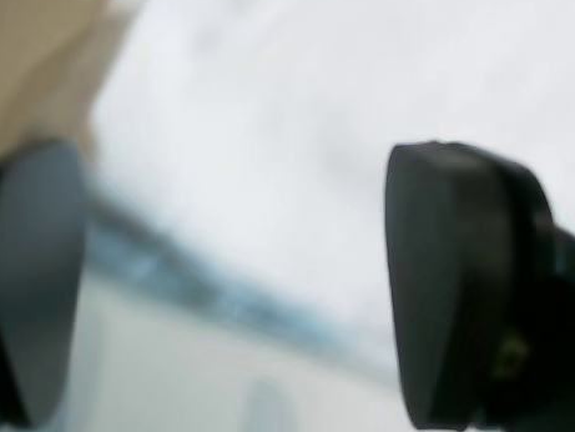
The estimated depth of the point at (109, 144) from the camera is two hundred one millimetres.
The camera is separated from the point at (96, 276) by one hundred ninety-one millimetres.
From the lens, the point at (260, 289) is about two hundred five millimetres away.
